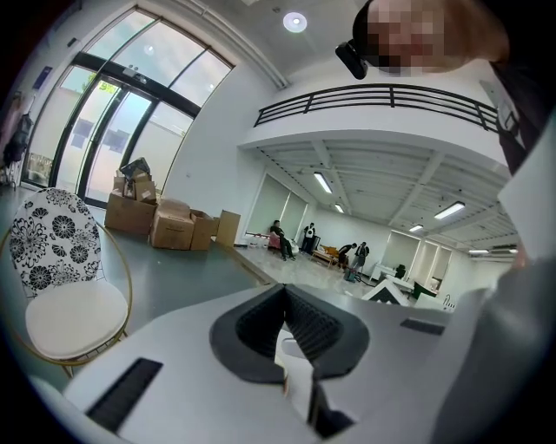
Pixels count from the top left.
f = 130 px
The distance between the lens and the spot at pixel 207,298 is 104 cm.
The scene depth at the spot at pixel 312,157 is 284 cm.
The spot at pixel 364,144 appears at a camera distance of 175 cm.
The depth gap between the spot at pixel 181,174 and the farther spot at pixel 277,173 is 207 cm.
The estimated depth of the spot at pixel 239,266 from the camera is 198 cm.
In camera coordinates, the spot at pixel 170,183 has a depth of 212 cm.
